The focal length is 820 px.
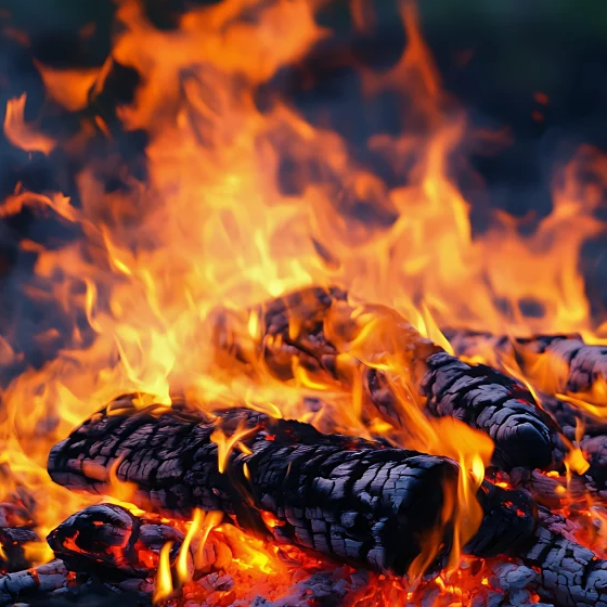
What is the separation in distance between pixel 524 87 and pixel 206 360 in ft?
7.67

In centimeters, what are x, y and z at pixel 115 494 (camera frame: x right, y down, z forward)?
(-70, 71, 306)

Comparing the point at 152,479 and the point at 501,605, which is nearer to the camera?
the point at 501,605

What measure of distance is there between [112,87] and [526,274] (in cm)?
257

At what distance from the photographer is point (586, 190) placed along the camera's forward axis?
15.1 feet

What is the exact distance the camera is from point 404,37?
14.8 feet

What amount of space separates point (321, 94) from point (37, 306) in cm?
205

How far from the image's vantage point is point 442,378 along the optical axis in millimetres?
3121

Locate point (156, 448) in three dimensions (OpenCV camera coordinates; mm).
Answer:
(-538, 531, 3030)

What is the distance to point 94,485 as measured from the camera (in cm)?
314

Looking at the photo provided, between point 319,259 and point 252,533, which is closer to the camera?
point 252,533

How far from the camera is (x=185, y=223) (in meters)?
4.78

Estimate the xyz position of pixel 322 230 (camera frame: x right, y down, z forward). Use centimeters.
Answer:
(11, -42, 475)

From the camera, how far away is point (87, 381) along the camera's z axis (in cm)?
467

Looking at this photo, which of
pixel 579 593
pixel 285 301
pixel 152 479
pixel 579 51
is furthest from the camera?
pixel 579 51

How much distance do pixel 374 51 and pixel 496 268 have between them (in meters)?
1.42

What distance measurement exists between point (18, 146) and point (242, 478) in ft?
8.98

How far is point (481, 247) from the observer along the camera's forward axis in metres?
4.72

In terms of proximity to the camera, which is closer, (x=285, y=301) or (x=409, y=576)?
(x=409, y=576)

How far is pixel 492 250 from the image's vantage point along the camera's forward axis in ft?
15.5

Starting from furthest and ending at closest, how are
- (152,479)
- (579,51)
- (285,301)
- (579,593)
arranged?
(579,51) > (285,301) > (152,479) > (579,593)

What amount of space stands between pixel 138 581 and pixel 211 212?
8.01 ft

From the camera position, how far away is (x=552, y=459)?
2690mm
